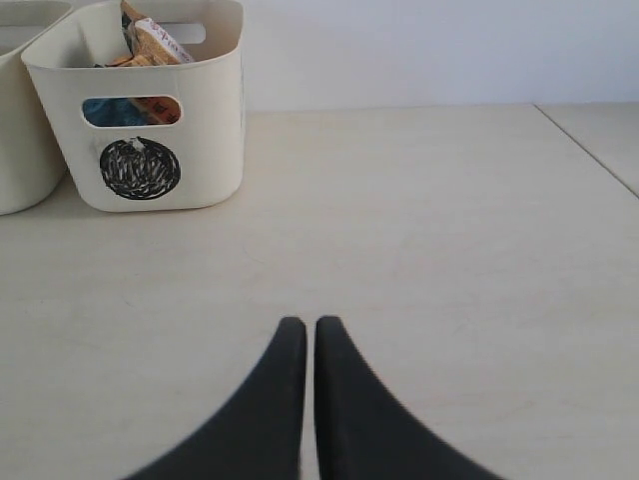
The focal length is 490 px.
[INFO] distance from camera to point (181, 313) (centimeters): 37.0
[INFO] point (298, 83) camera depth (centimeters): 65.0
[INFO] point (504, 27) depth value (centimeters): 62.0
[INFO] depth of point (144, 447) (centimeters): 28.5
